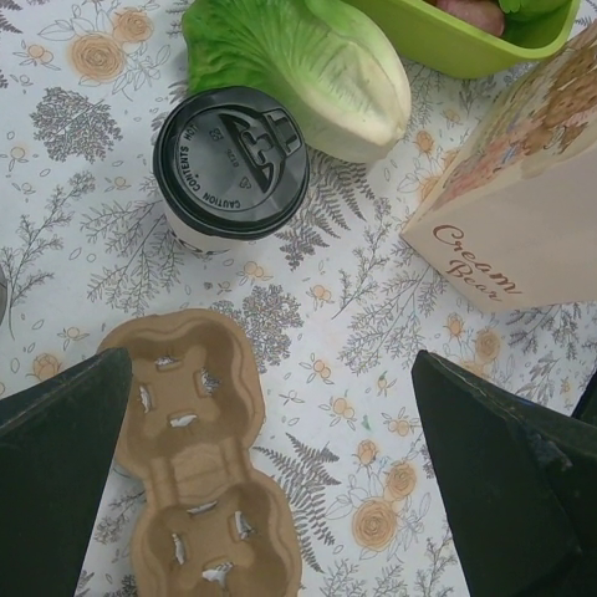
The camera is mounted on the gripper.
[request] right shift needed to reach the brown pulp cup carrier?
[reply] nope
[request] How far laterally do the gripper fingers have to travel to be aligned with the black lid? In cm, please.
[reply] left 2.5cm
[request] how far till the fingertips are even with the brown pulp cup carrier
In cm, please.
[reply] 1.4cm
